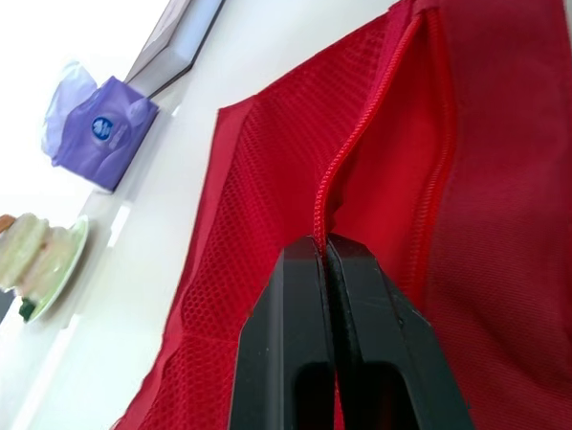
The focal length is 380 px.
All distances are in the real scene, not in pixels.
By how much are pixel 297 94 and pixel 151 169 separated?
0.227 metres

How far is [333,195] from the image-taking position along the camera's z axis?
4.28 inches

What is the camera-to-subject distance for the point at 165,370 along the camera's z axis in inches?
5.42

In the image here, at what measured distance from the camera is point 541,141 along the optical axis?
0.318 feet

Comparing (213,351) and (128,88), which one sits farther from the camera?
(128,88)

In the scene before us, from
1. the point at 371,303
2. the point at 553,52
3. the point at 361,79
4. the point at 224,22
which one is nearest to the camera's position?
the point at 371,303

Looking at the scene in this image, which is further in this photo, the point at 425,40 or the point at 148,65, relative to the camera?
the point at 148,65

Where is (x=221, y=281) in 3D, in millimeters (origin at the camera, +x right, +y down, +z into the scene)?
(-25, 26, 146)

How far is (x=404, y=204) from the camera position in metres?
0.113

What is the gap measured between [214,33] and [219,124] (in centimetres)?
29.1

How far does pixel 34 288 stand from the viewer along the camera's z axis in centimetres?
36.9

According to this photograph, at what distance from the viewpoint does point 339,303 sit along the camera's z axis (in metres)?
0.071

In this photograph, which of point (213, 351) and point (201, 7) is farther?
point (201, 7)

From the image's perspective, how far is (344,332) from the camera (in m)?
0.064

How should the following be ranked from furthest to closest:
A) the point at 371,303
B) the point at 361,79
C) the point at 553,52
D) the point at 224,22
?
the point at 224,22 > the point at 361,79 > the point at 553,52 > the point at 371,303

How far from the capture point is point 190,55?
0.442 metres

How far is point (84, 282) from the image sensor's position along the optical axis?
33.0cm

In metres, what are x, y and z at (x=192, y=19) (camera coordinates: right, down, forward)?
(-0.113, -0.236, 0.446)

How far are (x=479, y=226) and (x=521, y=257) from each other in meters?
0.012

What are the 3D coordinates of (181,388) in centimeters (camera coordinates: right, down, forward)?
(-3.7, 6.1, 13.1)

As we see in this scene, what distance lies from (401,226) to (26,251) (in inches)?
14.86

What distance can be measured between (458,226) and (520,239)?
1.5 centimetres

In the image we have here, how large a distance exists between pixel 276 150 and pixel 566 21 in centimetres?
10.6
